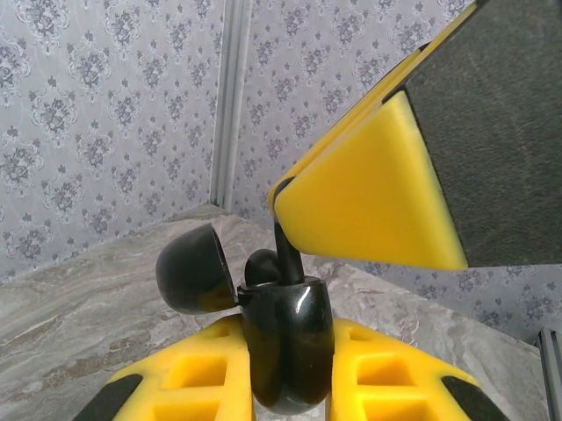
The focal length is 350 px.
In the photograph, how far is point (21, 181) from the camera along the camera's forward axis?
48.9 cm

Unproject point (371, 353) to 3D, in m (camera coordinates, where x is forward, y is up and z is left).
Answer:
(0.073, -0.030, -0.018)

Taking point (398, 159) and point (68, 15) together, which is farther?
point (68, 15)

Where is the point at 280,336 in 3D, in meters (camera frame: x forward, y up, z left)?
(0.074, -0.027, 0.001)

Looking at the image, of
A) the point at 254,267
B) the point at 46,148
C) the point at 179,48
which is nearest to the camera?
the point at 254,267

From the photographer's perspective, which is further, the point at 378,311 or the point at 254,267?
the point at 378,311

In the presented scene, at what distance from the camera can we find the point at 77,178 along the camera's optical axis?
560 millimetres

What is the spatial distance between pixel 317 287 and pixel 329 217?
17 mm

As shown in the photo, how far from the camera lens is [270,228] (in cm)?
85.3

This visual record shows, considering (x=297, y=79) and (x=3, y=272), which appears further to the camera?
(x=297, y=79)

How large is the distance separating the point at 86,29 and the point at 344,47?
431 mm

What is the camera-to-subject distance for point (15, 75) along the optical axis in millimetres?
444

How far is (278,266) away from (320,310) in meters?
0.016

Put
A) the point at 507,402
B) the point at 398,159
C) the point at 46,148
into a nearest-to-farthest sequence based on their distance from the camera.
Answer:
the point at 398,159 → the point at 507,402 → the point at 46,148

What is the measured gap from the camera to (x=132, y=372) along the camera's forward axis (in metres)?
0.066

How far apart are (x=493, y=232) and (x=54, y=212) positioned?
2.077ft

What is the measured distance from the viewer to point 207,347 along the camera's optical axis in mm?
75

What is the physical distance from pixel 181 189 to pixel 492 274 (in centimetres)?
65.5

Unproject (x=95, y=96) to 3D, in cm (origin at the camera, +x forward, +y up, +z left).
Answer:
(54.1, 18.1, 30.1)

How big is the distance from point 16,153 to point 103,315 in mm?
254

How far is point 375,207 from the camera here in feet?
0.216

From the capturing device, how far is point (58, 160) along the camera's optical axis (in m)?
0.524

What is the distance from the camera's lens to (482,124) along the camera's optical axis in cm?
5.6
